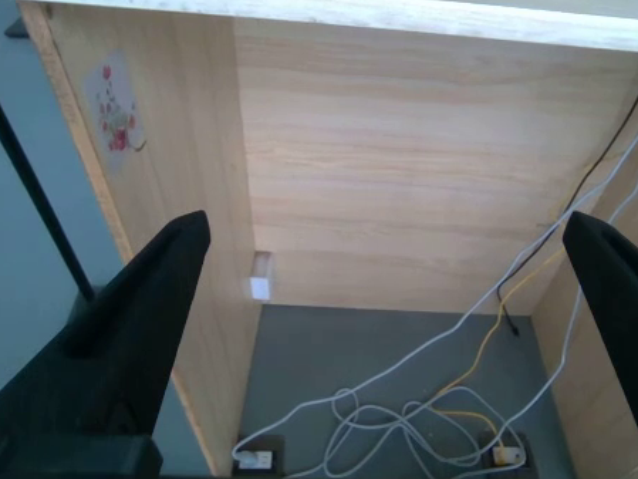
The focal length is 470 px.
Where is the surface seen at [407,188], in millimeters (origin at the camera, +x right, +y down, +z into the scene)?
(188, -107, 994)

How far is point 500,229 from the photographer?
3.505 feet

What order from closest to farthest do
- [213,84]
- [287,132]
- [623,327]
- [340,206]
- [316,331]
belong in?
[623,327] < [213,84] < [287,132] < [340,206] < [316,331]

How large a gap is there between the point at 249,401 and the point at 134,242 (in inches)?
31.78

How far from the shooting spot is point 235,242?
0.887 metres

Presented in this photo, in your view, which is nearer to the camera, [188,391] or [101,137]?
[101,137]

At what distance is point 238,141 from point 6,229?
0.999 meters

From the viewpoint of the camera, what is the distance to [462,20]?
0.235 meters

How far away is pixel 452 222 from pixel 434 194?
9.7cm

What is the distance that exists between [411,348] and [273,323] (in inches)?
14.42

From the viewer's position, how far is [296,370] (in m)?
1.179

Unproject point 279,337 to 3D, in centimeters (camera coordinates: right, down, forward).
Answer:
(-9.9, 25.3, 123.4)

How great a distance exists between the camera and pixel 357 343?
122.9 cm

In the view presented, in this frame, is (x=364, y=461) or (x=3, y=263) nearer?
(x=364, y=461)

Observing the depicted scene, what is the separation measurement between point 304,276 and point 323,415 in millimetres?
338

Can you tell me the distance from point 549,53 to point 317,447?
919 millimetres

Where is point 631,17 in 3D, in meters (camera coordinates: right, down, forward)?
(0.159, -0.113, 0.230)

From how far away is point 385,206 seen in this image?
103.3 cm

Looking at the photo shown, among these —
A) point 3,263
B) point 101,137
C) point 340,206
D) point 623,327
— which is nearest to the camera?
point 623,327

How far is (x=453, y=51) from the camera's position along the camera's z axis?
789 mm

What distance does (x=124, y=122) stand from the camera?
14.59 inches

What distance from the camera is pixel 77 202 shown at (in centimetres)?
145.1

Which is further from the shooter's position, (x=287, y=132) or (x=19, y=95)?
(x=19, y=95)
